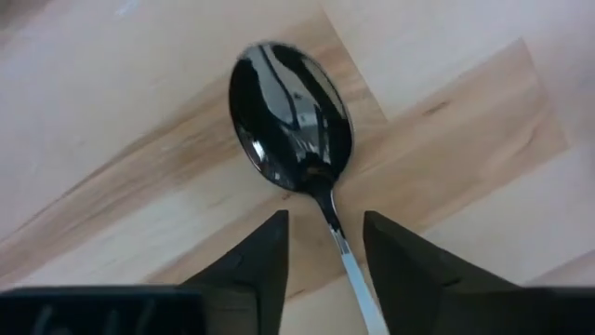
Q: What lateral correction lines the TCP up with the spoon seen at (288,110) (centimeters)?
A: About 1.4 centimeters to the left.
